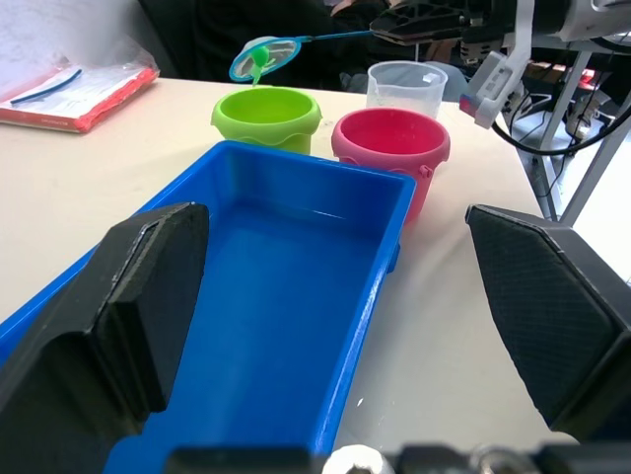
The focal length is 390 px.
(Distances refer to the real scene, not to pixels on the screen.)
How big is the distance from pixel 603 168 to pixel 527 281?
1.412m

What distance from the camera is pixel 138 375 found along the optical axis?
0.207 feet

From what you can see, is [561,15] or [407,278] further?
[407,278]

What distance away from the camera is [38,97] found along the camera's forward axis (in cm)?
58.2

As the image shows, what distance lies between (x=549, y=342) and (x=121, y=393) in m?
0.073

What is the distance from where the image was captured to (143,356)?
62 mm

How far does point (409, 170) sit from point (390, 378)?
0.155 metres

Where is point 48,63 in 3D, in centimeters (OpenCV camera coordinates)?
(-43.9, -28.6, 63.9)

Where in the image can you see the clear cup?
(405, 84)

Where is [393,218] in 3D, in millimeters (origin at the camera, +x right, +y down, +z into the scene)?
(53, -11, 250)

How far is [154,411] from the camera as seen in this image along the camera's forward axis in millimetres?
70

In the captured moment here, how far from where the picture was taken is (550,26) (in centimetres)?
24.4

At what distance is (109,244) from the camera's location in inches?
2.58

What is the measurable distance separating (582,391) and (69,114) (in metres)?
0.636

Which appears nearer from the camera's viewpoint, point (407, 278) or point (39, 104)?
point (407, 278)

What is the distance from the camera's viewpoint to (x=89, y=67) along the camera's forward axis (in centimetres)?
68.9

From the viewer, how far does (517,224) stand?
7.6 cm

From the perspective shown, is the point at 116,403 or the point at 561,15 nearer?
the point at 116,403
